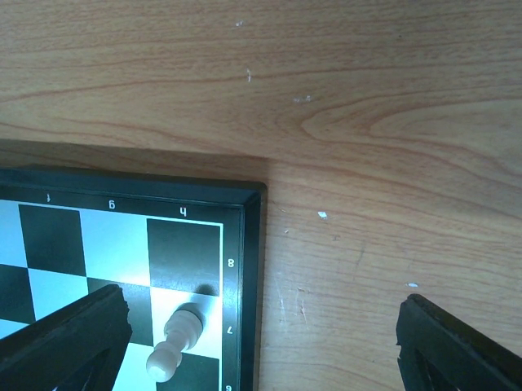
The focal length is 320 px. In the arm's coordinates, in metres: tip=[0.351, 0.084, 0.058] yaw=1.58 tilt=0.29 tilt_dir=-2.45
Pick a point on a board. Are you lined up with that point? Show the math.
Board: pixel (178, 240)
Going straight down, the gripper lands at: (285, 248)
Error right in the picture: about -0.042 m
Error up in the picture: about 0.007 m
Picture right, in the arm's axes = (cos(yaw), sin(yaw)) = (cos(1.58), sin(1.58)) = (-0.009, 1.000)
Picture up, in the arm's axes = (-sin(yaw), cos(yaw)) = (-1.000, -0.009)
Move = error right * picture right + error up * picture up = -0.042 * (-0.009, 1.000) + 0.007 * (-1.000, -0.009) = (-0.007, -0.042) m
Goal = tip + move = (0.351, 0.084) + (-0.007, -0.042) = (0.344, 0.042) m
Length of the move = sqrt((-0.007)^2 + (-0.042)^2) = 0.043 m
Lined up (within 0.02 m)? 0.043 >= 0.02, so no
